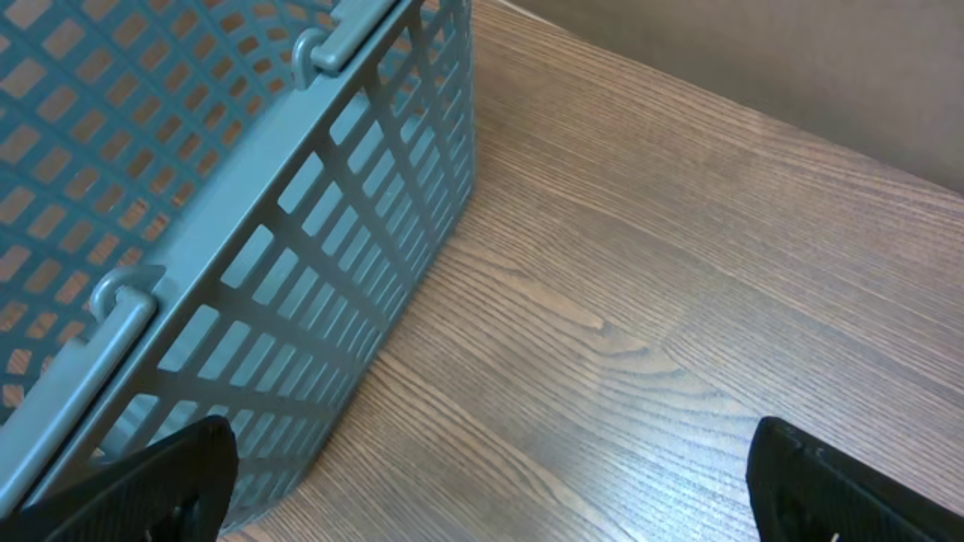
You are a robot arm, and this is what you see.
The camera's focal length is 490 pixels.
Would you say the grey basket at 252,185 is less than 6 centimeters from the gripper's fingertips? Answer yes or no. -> No.
